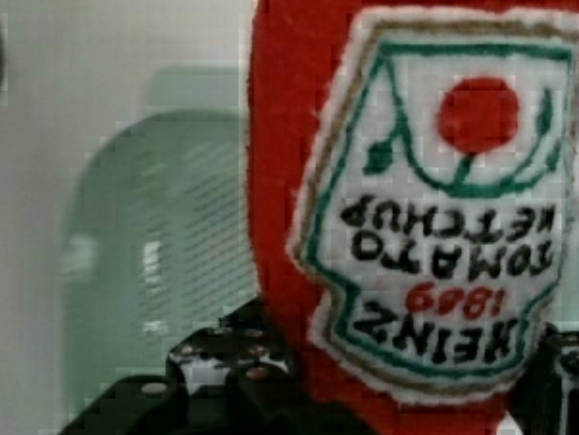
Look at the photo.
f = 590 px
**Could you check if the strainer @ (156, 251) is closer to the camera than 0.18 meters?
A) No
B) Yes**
A

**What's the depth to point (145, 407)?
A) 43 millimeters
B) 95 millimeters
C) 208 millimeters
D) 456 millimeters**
B

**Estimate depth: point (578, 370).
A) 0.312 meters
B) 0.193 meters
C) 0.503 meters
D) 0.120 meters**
D

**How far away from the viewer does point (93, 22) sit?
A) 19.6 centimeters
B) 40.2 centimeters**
B

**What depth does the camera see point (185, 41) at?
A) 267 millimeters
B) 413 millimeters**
B

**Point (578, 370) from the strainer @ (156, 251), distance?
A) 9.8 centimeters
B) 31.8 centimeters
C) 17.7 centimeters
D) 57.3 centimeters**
B

